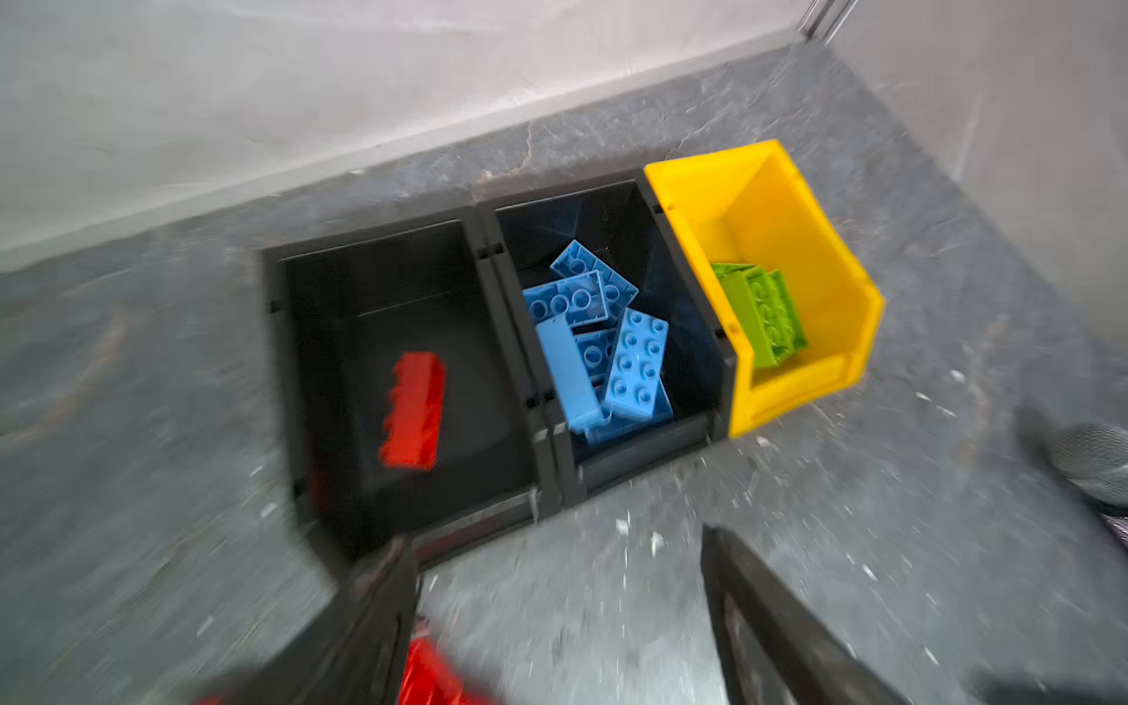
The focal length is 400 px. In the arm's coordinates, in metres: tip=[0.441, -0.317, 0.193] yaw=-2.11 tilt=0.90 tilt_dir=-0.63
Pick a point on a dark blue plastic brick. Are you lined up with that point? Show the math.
Dark blue plastic brick: pixel (577, 260)
Going straight down, the gripper lands at: (527, 542)
Error right in the picture ≈ 0.028 m
Error up in the picture ≈ 0.169 m
Picture right, in the arm's axes = (cos(yaw), sin(yaw)) = (cos(-2.11), sin(-2.11)) = (-0.513, -0.858)
Picture up, in the arm's axes = (-sin(yaw), cos(yaw)) = (0.858, -0.513)
Move = error right · picture right + error up · picture up = 0.028 · (-0.513, -0.858) + 0.169 · (0.858, -0.513) = (0.131, -0.111) m
New position = tip + move = (0.441, -0.317) + (0.131, -0.111) = (0.572, -0.428) m
Distance to move = √(0.131² + (-0.111)²) = 0.172 m
Lined up (within 0.02 m)? 0.172 ≥ 0.02, so no
